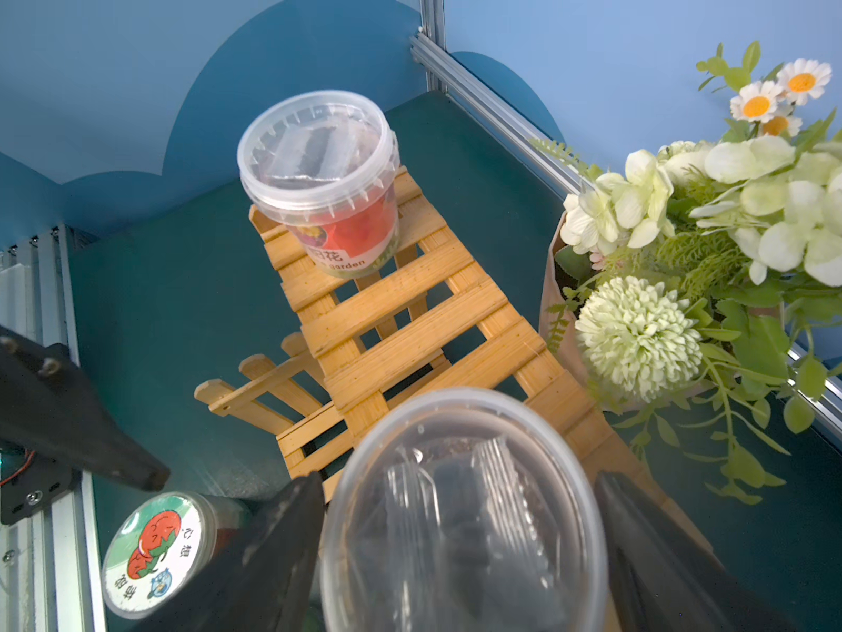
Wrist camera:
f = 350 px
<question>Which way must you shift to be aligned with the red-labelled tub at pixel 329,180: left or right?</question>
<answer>left</answer>
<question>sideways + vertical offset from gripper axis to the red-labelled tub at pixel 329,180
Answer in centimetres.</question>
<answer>5.3 centimetres left / 6.2 centimetres up</answer>
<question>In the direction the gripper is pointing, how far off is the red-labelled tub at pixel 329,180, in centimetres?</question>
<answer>9.0 centimetres</answer>
